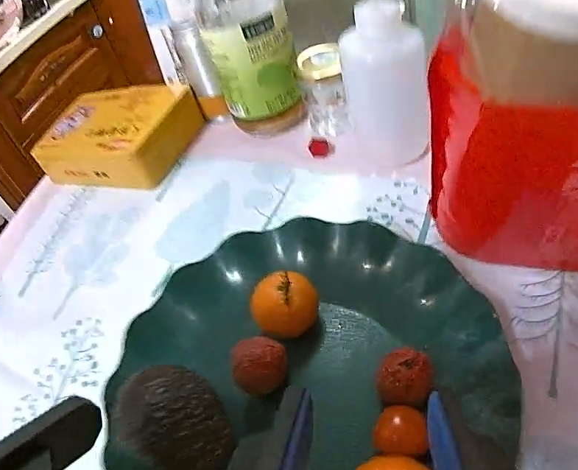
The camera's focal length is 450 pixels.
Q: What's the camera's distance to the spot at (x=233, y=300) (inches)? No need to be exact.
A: 11 in.
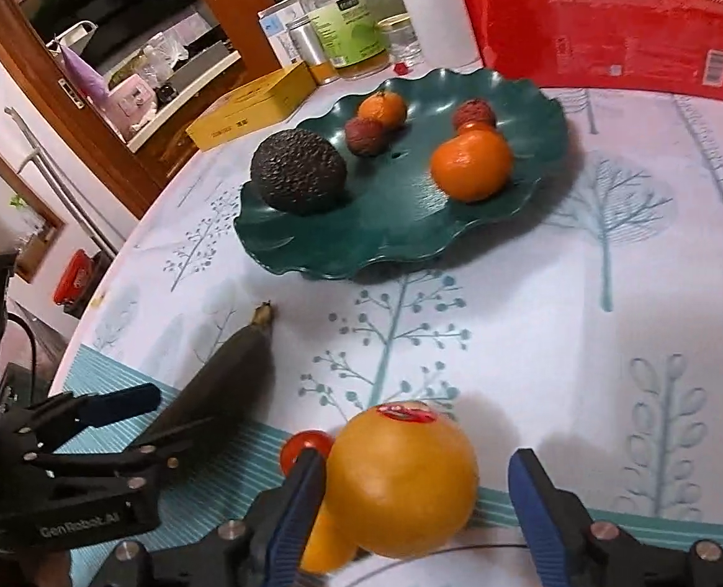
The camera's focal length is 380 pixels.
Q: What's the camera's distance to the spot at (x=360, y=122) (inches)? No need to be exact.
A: 10 in.
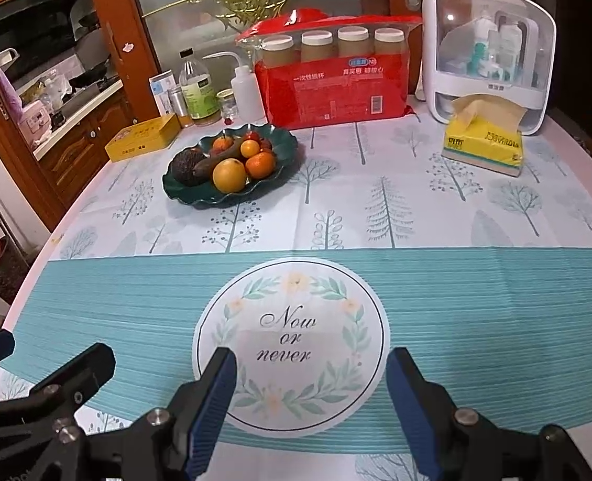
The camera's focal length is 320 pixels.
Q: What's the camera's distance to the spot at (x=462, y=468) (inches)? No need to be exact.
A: 2 in.
